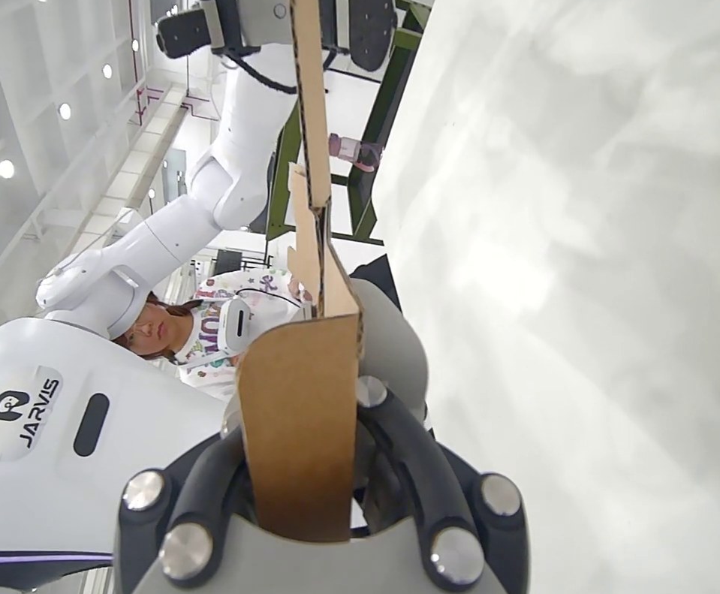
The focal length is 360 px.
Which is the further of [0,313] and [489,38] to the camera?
[0,313]

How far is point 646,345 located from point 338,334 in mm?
234

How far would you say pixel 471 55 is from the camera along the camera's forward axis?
0.43m

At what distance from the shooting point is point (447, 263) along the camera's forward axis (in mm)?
462

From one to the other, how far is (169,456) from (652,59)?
568 mm

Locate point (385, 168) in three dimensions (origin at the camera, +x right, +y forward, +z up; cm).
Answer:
(4.7, 70.5, 25.3)

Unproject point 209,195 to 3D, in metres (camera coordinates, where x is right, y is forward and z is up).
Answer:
(-0.218, 0.505, 0.148)

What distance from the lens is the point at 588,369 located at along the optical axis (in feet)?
0.85

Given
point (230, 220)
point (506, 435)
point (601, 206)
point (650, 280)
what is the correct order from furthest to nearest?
point (230, 220) > point (506, 435) > point (601, 206) > point (650, 280)

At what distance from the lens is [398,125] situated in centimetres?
65.2

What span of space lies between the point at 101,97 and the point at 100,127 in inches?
19.54

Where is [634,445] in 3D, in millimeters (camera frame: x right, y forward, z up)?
(172, 221, -93)

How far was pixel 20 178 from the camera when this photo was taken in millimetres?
4454

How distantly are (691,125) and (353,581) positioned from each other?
0.926ft

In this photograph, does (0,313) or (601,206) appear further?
(0,313)

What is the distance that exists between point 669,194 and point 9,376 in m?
0.58

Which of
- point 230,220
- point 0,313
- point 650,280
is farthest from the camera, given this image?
point 0,313

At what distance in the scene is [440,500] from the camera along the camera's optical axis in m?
0.07

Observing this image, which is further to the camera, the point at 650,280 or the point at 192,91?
the point at 192,91

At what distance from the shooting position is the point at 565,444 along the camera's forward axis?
0.893 feet

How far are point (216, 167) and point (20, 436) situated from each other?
38.2 cm

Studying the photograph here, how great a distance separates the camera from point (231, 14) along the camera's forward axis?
0.739 ft

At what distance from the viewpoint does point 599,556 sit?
0.23 m
